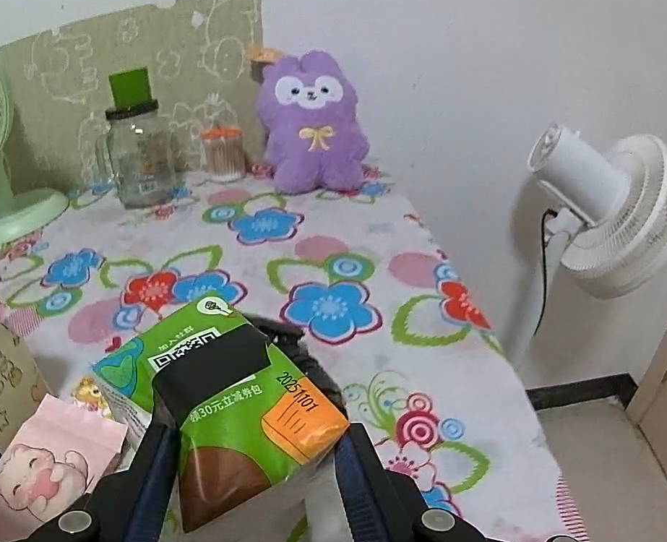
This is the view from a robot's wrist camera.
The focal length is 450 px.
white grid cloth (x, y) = not in this picture
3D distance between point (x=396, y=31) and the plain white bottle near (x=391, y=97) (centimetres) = not in frame
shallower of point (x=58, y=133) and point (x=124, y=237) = point (x=124, y=237)
